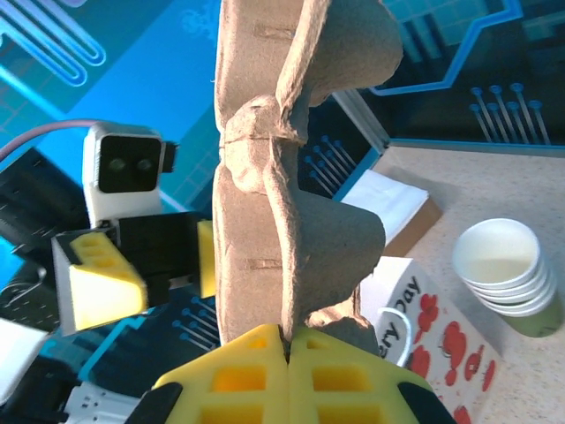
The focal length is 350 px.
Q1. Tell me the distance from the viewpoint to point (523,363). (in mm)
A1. 445 millimeters

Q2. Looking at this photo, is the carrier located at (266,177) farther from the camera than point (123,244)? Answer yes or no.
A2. no

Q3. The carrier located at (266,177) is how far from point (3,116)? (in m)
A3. 0.756 meters

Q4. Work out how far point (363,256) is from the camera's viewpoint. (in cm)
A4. 10.5 centimeters

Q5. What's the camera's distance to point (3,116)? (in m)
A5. 0.625 meters

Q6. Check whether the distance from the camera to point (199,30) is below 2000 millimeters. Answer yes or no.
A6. yes

